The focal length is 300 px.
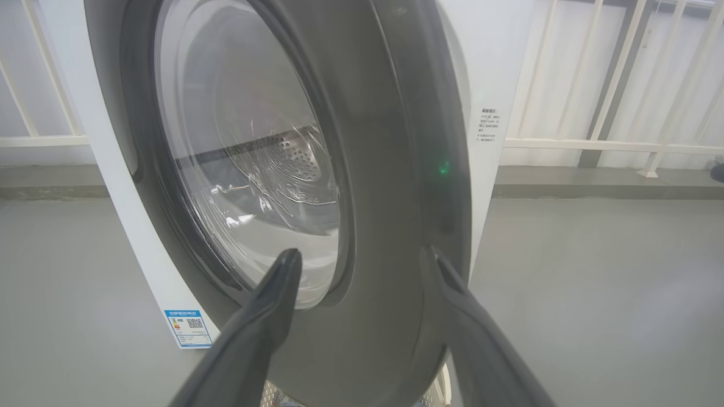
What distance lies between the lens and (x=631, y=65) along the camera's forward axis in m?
1.142

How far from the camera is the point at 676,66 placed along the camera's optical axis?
1.130m

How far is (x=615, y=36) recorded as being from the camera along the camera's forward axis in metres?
1.112

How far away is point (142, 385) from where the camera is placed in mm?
541

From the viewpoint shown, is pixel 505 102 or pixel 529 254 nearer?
pixel 505 102

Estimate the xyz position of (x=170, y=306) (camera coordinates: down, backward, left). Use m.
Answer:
(0.182, -0.530, 0.337)

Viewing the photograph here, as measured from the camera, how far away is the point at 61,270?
82.3 cm

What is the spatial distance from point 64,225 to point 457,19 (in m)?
1.390

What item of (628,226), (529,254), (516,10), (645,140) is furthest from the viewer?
(645,140)

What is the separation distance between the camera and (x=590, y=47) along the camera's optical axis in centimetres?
113.3

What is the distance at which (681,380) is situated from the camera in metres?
0.539

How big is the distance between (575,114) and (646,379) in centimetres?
109.0

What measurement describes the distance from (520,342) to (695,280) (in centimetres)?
64.4

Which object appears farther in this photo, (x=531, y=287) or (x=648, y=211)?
(x=648, y=211)

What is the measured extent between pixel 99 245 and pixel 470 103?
1143 mm

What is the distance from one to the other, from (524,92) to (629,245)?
2.244 feet

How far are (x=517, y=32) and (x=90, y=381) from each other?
90.2cm

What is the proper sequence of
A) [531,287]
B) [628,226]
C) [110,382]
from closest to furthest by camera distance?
[110,382] < [531,287] < [628,226]

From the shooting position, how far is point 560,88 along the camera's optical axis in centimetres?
120.7

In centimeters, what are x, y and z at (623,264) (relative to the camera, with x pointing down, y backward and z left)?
(18.5, -87.4, -79.7)

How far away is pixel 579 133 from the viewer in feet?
4.273

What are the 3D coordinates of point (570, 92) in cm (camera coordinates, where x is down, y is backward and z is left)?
(-46.3, -120.5, -86.6)
